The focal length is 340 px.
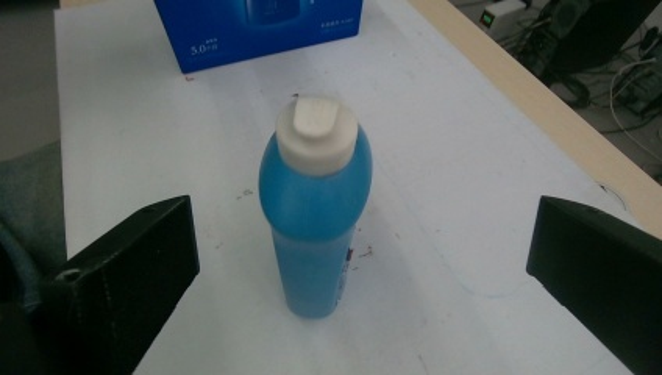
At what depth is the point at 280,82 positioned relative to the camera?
1.389ft

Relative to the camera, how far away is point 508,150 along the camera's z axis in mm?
376

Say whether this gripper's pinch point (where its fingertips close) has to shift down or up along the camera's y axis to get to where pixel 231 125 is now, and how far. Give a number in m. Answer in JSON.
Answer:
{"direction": "up", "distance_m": 0.075}

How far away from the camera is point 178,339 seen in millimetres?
259

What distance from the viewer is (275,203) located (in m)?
0.143

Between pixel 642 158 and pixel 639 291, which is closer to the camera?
pixel 639 291

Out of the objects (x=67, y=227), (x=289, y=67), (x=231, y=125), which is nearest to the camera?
(x=67, y=227)

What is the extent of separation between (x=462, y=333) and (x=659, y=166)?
5.453 feet

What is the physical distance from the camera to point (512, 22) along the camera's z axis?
5.067 feet

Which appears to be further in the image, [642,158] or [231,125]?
[642,158]

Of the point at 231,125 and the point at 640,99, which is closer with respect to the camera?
the point at 231,125

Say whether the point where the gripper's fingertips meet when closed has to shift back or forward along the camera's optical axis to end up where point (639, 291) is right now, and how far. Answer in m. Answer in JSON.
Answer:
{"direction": "back", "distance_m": 0.047}

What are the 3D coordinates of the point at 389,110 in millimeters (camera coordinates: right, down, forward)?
(71, -91, 405)

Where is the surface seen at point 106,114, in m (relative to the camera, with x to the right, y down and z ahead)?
(-0.253, -0.082, 0.382)

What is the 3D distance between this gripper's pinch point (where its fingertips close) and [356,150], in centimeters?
3.8

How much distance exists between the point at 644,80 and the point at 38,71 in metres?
2.583

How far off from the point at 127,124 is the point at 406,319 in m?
0.353

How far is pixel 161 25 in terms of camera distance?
1.557ft

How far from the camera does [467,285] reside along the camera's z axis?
29.2cm

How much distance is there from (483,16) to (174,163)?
1.654m

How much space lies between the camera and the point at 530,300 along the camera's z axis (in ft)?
0.942

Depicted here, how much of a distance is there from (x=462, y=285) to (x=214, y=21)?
1.243ft

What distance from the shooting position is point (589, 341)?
27.1 cm

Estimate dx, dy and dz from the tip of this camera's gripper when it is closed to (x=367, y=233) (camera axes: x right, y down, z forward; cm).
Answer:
(2.6, 3.7, 20.3)

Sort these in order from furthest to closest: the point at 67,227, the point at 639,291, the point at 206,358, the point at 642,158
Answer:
the point at 642,158 > the point at 67,227 > the point at 206,358 > the point at 639,291

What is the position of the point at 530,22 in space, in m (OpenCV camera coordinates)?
(0.938, -0.771, 1.581)

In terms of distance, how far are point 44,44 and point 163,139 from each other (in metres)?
1.581
